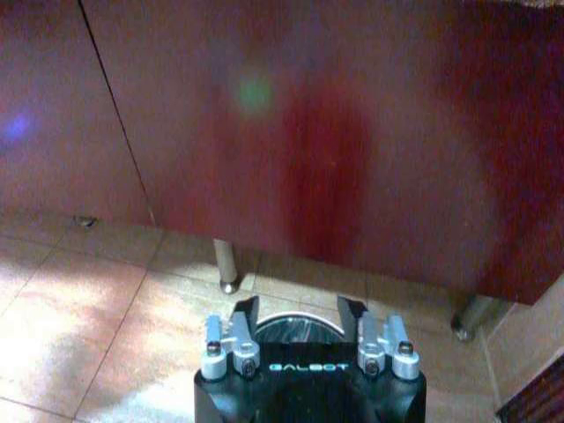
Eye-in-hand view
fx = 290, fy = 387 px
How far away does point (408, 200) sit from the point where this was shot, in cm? I'd say 45.7 cm.
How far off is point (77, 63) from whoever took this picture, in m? 0.435 m from the camera.
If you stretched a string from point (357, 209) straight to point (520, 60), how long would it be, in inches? Best guess: 9.8 in.
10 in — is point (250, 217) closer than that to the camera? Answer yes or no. no
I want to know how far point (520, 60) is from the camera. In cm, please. It's 32.8 cm away.
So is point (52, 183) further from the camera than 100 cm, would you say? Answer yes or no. no
